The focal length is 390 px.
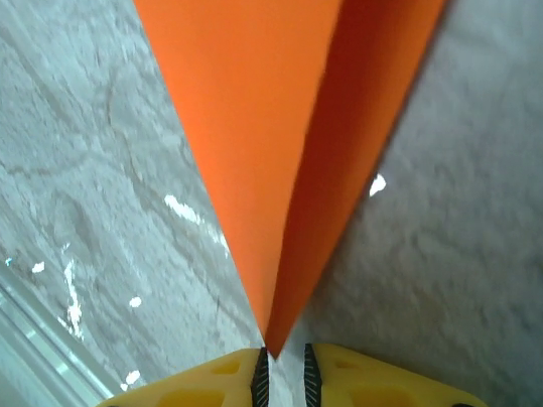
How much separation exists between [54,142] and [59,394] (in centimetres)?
18.7

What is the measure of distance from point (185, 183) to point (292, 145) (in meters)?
0.04

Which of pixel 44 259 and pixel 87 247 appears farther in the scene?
pixel 44 259

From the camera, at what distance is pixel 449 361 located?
0.237 feet

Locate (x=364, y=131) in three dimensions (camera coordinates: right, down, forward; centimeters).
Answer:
(1.5, -1.2, 6.5)

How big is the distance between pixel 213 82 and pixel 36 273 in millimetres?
159

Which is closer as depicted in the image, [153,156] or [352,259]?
[352,259]

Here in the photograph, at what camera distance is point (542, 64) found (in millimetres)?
50

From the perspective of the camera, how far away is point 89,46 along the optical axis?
10.4cm

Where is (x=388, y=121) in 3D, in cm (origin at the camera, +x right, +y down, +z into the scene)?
(1.9, -1.3, 6.3)

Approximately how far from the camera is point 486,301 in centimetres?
6.4

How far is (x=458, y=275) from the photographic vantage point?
0.216 feet

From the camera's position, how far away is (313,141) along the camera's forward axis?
71 mm

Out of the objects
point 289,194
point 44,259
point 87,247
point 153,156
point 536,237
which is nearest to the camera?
point 536,237

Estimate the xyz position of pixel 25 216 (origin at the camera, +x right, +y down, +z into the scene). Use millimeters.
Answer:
(-106, 6, 172)

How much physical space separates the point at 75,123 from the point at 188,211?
0.05 meters

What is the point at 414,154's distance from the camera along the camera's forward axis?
0.06m

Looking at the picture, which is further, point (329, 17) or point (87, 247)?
point (87, 247)

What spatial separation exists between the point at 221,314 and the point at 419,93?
0.08 metres

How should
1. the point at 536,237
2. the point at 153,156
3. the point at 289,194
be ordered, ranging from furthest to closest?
the point at 153,156, the point at 289,194, the point at 536,237

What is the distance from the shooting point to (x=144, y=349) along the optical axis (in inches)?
5.83

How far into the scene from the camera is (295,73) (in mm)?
69

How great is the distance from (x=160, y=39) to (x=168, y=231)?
0.165 ft
